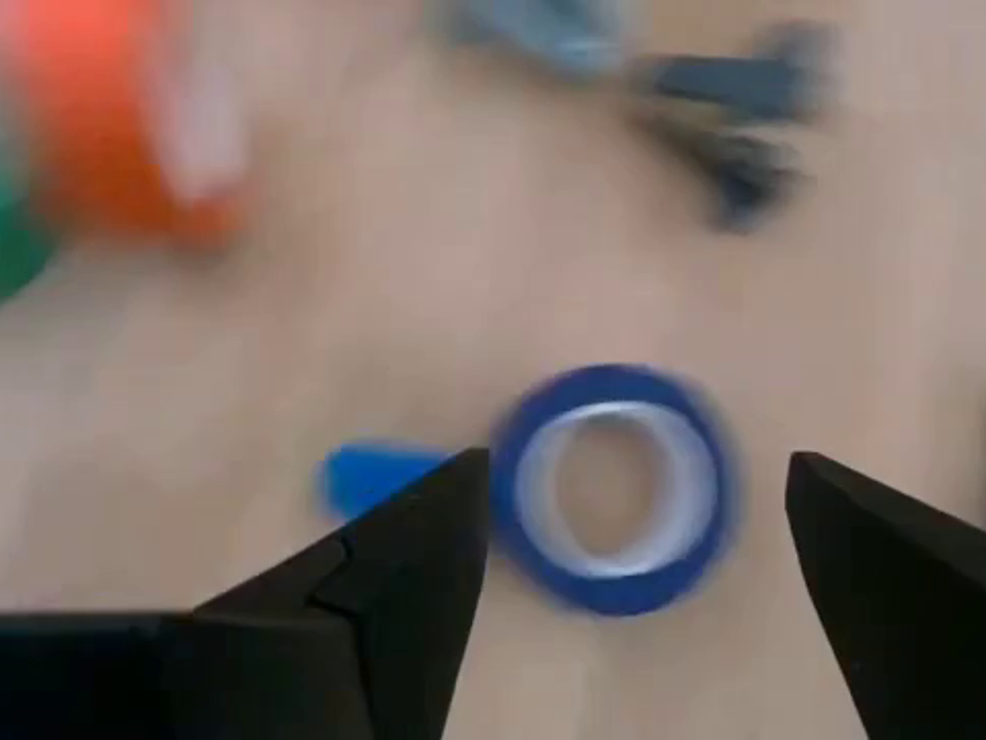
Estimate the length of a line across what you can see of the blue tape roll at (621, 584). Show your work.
Physical span ~ 5.9 cm
Edges: (613, 366), (613, 615)
Apparent span = 615 - 366 = 249 px
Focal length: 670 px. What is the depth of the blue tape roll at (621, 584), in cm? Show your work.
Depth = focal length * physical span / apparent span = 670 * 5.9 / 249 = 15.9 cm
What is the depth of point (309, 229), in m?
0.178
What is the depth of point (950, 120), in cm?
23.1
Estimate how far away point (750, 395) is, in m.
0.198
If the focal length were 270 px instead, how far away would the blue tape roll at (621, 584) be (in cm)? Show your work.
Depth = focal length * physical span / apparent span = 270 * 5.9 / 249 = 6.4 cm
